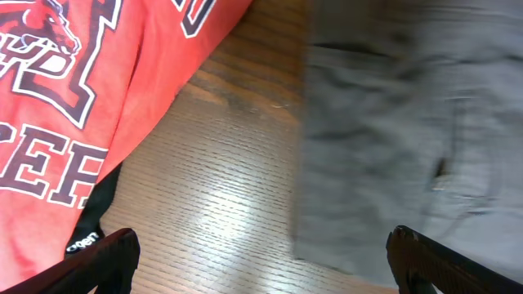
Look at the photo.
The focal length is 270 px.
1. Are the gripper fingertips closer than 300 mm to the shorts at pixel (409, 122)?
yes
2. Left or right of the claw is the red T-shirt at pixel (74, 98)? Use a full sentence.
With respect to the fingers, the red T-shirt at pixel (74, 98) is located on the left.
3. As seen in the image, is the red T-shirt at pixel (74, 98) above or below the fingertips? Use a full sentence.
In the image, the red T-shirt at pixel (74, 98) is above the fingertips.
